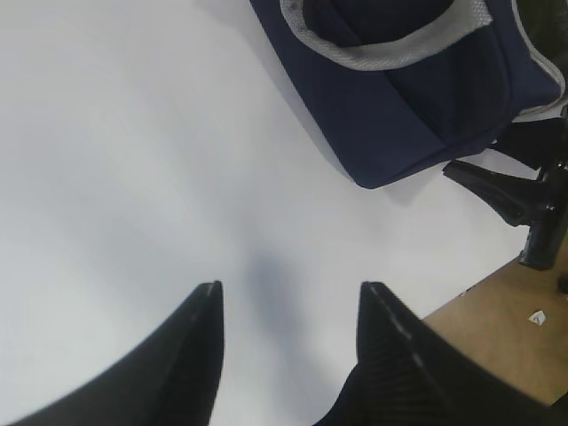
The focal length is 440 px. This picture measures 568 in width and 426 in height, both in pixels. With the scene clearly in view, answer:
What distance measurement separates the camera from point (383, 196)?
298mm

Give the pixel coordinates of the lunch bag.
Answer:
[416,97]

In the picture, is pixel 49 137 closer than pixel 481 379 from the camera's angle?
No

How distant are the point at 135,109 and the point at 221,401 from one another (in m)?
0.178

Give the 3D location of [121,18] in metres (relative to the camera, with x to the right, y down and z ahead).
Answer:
(-0.092, -0.101, 0.248)

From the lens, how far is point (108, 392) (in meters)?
0.069

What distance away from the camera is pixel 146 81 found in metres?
0.251

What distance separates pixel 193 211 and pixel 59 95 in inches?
3.72

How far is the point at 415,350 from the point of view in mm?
83

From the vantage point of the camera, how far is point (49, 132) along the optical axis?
9.22 inches

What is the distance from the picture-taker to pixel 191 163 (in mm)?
258

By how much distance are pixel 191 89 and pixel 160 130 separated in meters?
0.031

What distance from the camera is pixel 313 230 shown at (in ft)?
0.929

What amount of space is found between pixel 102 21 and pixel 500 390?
0.838 feet

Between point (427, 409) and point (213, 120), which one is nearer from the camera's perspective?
point (427, 409)

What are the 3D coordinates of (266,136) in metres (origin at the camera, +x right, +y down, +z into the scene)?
(-0.011, -0.039, 0.274)

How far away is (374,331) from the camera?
102 millimetres
